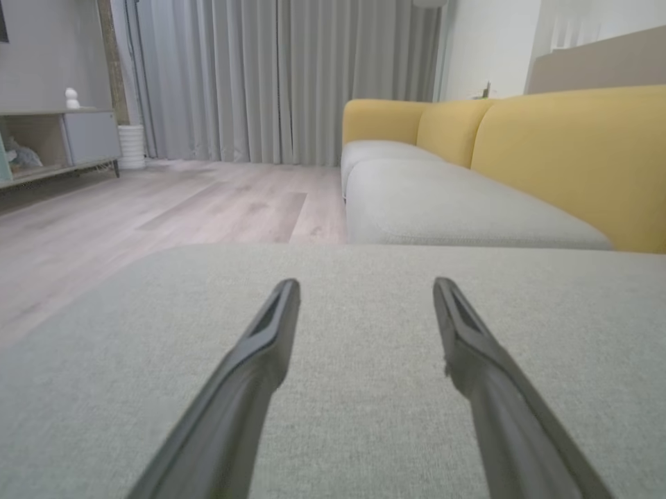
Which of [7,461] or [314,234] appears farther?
[314,234]

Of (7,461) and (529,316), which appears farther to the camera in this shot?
(529,316)

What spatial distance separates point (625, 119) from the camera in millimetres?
729

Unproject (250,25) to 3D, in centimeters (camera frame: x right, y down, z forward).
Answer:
(-76.5, -210.6, 328.9)

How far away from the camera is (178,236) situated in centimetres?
157.6

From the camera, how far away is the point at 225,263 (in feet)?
1.419

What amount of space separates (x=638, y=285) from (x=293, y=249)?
0.436 m

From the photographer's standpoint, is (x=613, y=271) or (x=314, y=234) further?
(x=314, y=234)

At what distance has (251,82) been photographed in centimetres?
346.3

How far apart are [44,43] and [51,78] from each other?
222 mm

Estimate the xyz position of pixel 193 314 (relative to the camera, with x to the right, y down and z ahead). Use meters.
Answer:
(-0.128, 0.060, 0.320)

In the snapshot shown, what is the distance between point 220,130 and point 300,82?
95.3cm

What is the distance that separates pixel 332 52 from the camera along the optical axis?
11.051 ft

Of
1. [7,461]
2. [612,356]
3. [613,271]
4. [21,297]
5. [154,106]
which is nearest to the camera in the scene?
[7,461]

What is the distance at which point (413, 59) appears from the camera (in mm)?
3389

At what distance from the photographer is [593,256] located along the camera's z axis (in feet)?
1.508

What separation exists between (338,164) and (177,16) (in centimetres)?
199.6

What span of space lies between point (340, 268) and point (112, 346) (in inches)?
9.11

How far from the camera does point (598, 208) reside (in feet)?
2.561

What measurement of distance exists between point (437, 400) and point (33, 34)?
326.8 cm

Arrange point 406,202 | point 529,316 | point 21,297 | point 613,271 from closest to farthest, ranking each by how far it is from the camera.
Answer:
point 529,316
point 613,271
point 406,202
point 21,297

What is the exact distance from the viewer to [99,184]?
2522 mm

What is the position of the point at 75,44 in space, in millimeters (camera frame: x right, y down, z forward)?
(-1941, -1554, 2687)
